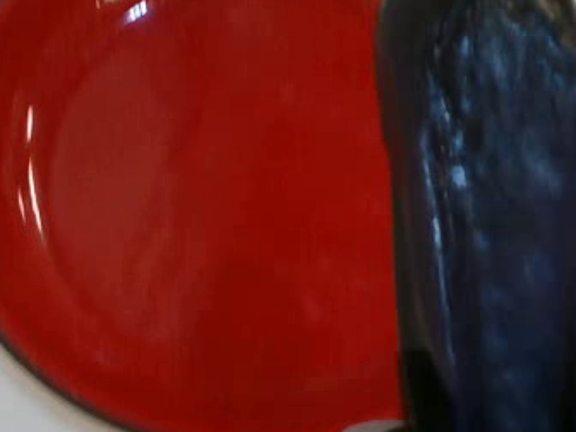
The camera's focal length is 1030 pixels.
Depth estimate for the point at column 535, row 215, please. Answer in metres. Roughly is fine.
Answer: The point at column 535, row 215 sits about 0.15 m away.
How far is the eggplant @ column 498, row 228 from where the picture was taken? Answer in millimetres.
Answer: Estimated at 152 mm.
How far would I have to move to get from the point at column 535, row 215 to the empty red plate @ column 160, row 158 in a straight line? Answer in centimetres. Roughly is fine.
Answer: Best guess: 29 cm.
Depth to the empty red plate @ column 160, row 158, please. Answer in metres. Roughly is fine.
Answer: Roughly 0.42 m.
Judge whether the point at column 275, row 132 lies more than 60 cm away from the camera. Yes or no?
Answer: No.
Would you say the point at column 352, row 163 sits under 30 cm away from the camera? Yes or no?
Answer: No.
